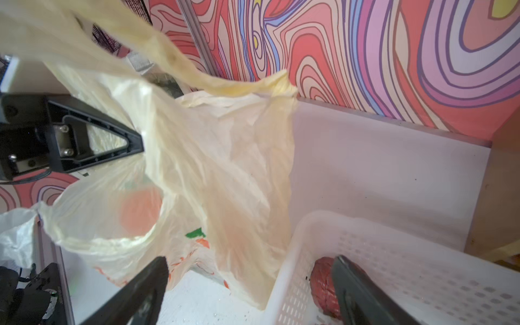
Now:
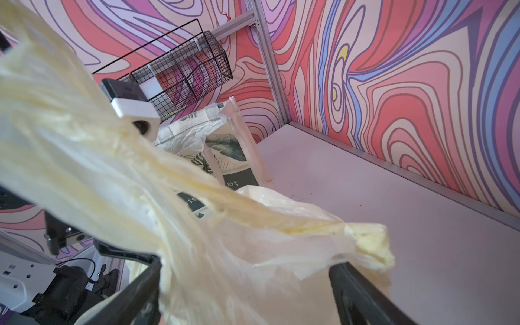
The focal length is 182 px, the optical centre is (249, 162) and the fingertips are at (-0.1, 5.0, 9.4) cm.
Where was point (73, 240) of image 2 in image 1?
[23, 166]
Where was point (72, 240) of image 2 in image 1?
[23, 165]
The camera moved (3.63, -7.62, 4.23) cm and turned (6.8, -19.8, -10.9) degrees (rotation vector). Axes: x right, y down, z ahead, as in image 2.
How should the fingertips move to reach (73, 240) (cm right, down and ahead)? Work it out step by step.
In image 1: (23, 166)
Lens distortion: small
With the camera's turn undone = (23, 166) rotated by (-6.8, 19.8, 10.9) degrees = (139, 157)
Shift in y = 157 - 240 = -83 px
Pixels from centre = 157 - 162 = -5 px
Depth = (focal length * move down - pixels from centre * move ahead) / shift = (182 * (-7.62) - (-5) * 4.23) / (-83) = (-1386.84 - (-21.15)) / (-83) = -1365.69 / (-83) = 16.5 cm
Right of the camera: about -15.9 cm
Down from the camera: about 6.7 cm
From the fingertips = (right, down, depth) - fingertips = (-15.9, 6.7, 16.5) - (-0.1, 5.0, 9.4) = (-15.8, 1.7, 7.1) cm
Between the fingers? no
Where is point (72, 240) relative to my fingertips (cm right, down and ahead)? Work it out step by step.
In image 1: (23, 165)
Lens distortion: small
With the camera's turn undone = (23, 165) rotated by (-6.8, 19.8, 10.9) degrees = (139, 157)
Shift in y = 157 - 240 = -83 px
Pixels from centre = 157 - 162 = -5 px
Depth = (focal length * move down - pixels from centre * move ahead) / shift = (182 * (-7.62) - (-5) * 4.23) / (-83) = (-1386.84 - (-21.15)) / (-83) = -1365.69 / (-83) = 16.5 cm
Right of the camera: about -16.0 cm
Down from the camera: about 6.7 cm
From the fingertips = (right, down, depth) - fingertips = (-16.0, 6.7, 16.5) - (-0.1, 5.0, 9.4) = (-15.9, 1.7, 7.1) cm
Between the fingers? no
